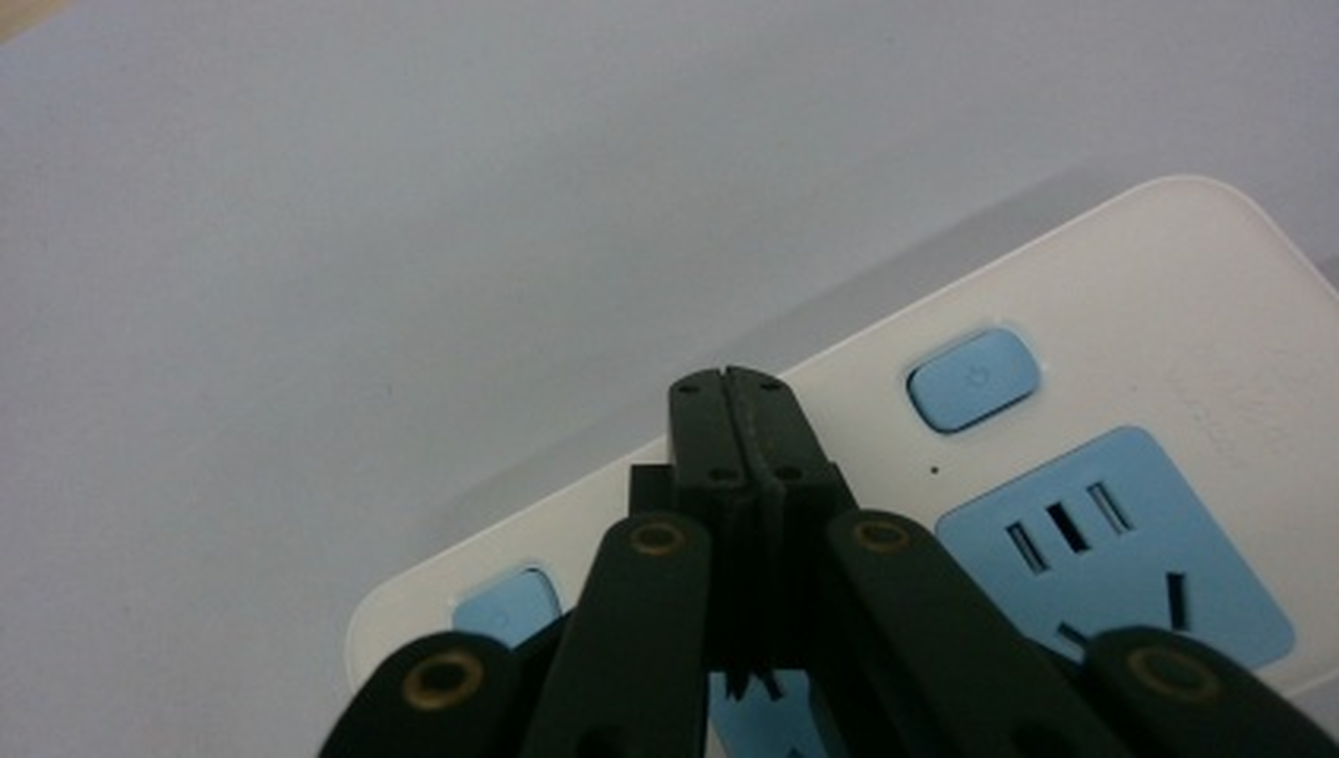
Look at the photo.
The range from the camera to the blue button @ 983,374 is 10.4 cm.
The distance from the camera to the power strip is 10.2 cm.
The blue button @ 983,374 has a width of 1.1 cm.
